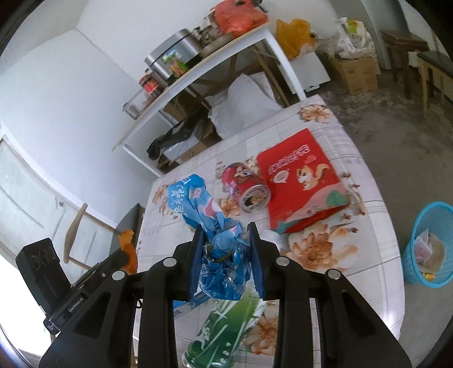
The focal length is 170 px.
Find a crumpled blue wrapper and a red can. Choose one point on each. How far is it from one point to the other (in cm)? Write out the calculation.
Crumpled blue wrapper: at (221, 263), depth ≈ 10.2 cm
Red can: at (249, 186), depth ≈ 27.6 cm
Offset in the image plane ≈ 6.4 cm
Depth offset = 27.6 - 10.2 = 17.4 cm
Straight-line distance = sqrt(offset in the image plane^2 + depth offset^2) = sqrt(6.4^2 + 17.4^2) = 18.5 cm
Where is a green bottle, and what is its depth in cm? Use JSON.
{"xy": [226, 325], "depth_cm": 15.9}
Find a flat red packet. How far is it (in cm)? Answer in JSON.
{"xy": [299, 181], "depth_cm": 28.4}
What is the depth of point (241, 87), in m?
1.112
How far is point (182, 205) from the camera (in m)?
0.121
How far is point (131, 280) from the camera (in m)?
0.067
